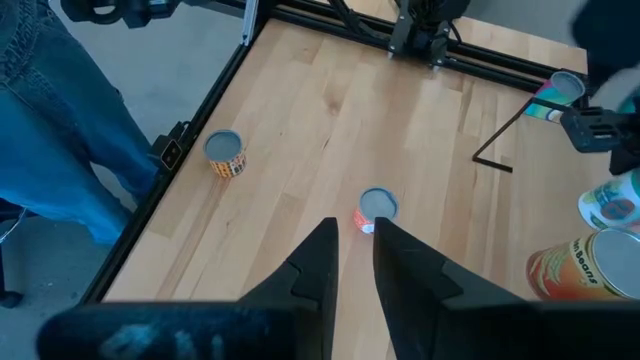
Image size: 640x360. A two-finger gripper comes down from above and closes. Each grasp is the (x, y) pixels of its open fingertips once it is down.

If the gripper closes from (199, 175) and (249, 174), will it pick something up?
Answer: No

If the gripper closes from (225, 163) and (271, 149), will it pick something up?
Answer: No

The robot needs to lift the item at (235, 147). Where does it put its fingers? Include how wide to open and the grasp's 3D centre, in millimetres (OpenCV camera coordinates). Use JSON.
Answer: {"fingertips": [[203, 163], [249, 147]], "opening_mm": 86, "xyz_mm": [-162, -40, 569]}

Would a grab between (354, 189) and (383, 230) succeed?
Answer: Yes

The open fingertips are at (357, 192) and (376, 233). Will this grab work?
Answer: Yes

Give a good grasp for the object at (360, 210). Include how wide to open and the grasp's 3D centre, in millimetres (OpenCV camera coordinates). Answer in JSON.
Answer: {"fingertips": [[353, 197], [396, 224]], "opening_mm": 85, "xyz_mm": [96, 56, 545]}

